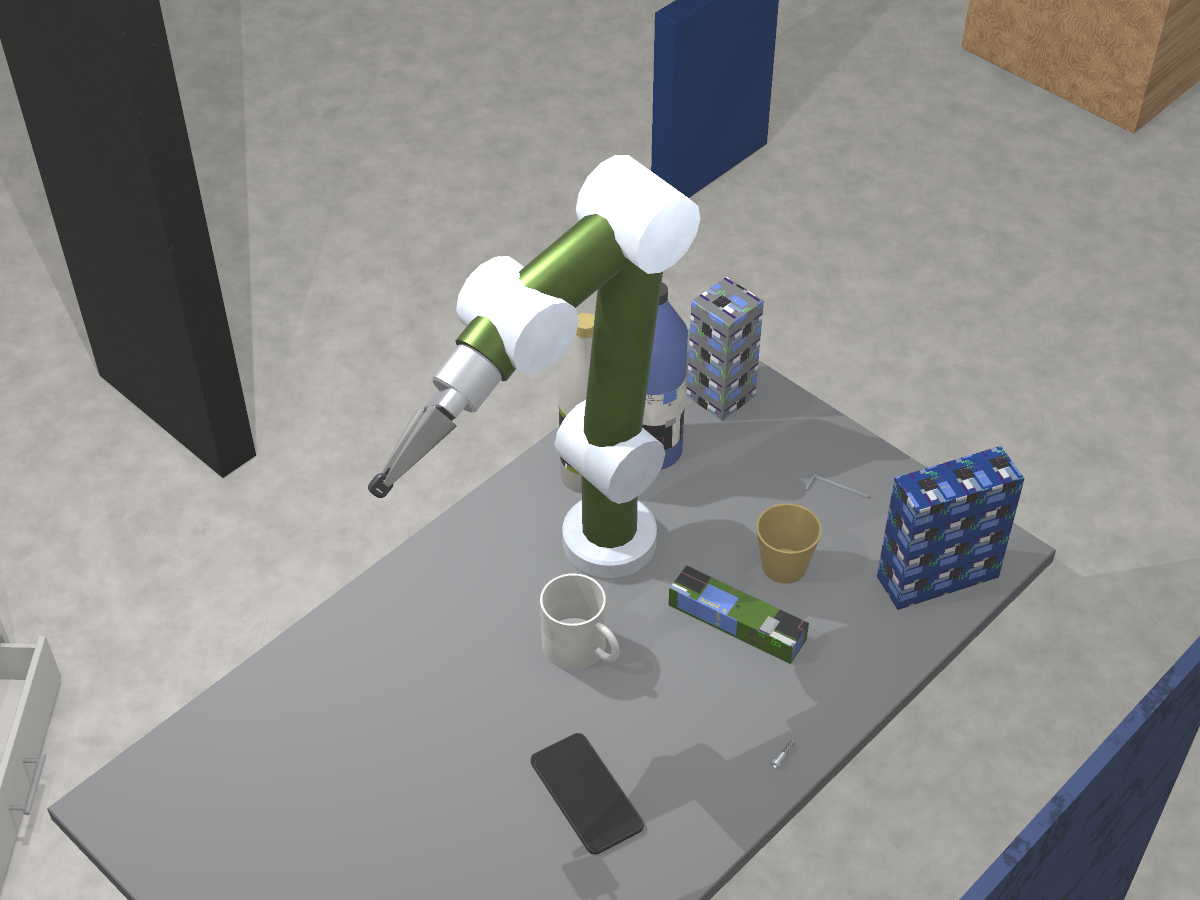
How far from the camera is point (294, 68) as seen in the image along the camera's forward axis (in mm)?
4359

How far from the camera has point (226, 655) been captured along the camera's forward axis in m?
3.178

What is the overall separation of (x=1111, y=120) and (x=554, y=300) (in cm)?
255.2

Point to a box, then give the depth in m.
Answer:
(724, 348), 2.530 m

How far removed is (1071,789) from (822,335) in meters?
1.766

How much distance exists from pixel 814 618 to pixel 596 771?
14.89 inches

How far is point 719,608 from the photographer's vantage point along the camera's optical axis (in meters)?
2.355

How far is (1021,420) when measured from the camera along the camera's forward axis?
3.560 meters

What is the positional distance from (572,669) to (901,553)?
0.454 meters

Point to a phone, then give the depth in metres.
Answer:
(587, 793), 2.201 metres

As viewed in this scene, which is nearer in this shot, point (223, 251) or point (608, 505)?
point (608, 505)

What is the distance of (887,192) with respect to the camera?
13.246 feet

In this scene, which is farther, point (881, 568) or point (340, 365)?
point (340, 365)

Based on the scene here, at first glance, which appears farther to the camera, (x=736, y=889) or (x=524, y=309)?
(x=736, y=889)

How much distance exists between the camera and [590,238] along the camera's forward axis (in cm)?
205.3

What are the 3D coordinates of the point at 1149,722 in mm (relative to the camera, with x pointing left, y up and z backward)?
(-664, -329, -2168)

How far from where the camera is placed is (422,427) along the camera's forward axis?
79.72 inches

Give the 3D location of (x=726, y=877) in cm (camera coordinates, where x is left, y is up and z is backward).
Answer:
(-15.1, -51.1, -214.6)

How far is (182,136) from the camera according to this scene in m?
2.916
